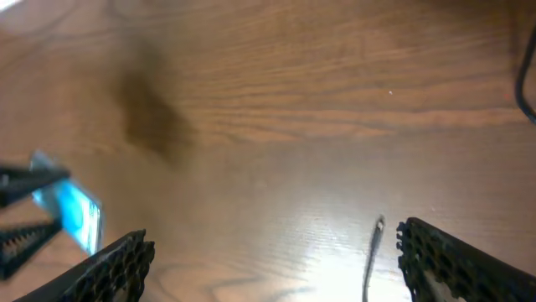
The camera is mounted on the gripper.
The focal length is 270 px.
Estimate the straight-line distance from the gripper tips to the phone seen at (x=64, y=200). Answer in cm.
About 32.1 centimeters.
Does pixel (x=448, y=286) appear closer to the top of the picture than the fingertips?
No.
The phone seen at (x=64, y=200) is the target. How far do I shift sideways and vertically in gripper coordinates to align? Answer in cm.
Left by 23.6 centimeters; down by 11.2 centimeters.
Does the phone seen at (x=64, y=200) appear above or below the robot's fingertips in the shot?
Above.
